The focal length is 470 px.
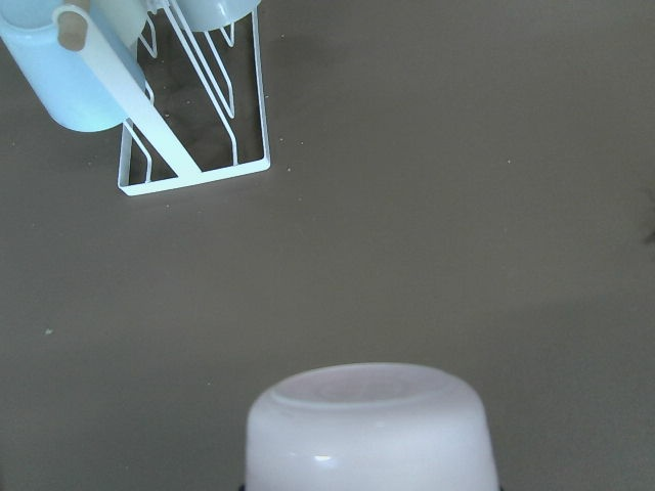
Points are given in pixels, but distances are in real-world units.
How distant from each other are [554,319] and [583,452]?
0.083 m

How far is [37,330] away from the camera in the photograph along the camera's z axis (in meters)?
0.377

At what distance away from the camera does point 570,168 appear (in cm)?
35.9

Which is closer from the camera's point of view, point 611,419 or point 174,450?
point 611,419

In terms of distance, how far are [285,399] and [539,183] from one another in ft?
1.066

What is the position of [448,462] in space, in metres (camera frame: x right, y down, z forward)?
(0.021, 0.039, 0.084)

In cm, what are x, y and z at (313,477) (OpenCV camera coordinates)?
(-0.2, 3.8, 7.7)

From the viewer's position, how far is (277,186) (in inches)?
15.50

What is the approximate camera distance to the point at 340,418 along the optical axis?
3.24 inches

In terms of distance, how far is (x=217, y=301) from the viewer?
362 millimetres

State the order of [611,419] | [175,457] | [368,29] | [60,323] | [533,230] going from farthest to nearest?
[368,29] > [60,323] > [533,230] > [175,457] > [611,419]

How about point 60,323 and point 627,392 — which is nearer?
point 627,392

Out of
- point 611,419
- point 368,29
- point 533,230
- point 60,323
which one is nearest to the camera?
point 611,419

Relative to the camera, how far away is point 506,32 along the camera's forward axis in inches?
16.47

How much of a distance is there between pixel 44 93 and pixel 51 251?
14.8 cm

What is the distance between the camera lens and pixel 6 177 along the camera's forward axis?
44.5cm

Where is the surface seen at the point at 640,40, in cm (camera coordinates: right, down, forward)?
(26.0, -17.0, 39.2)

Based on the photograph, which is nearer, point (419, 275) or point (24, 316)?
point (419, 275)

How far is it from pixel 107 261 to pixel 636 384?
39.5 centimetres

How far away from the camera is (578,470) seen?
28.4cm

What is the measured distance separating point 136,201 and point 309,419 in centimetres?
37.2

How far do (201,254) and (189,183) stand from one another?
67 mm

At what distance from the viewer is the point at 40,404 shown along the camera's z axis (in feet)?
1.156
